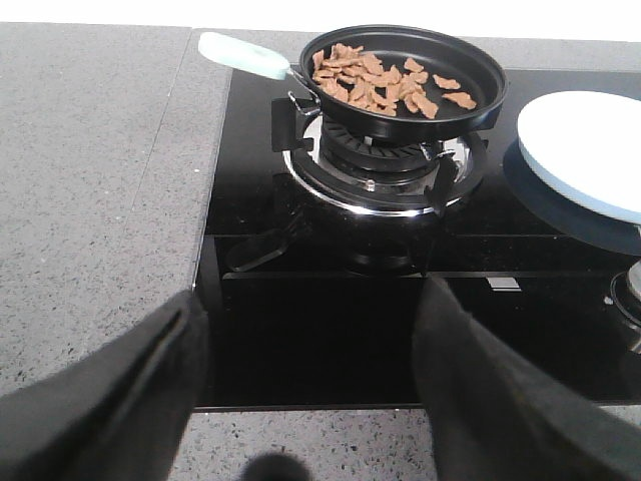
Input: The pale green handle at x=232, y=52: how long? Reply in plain English.
Output: Approximately 6.3 cm.
